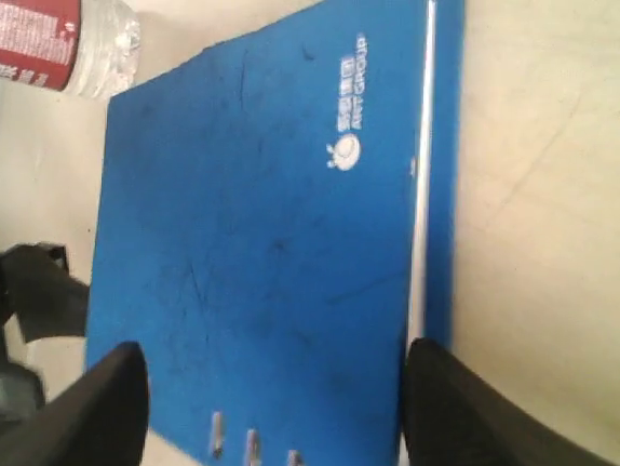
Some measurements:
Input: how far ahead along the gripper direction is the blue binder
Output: 1.4 inches.
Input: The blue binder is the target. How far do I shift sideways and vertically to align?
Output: Roughly 0.2 inches left and 0.6 inches up.
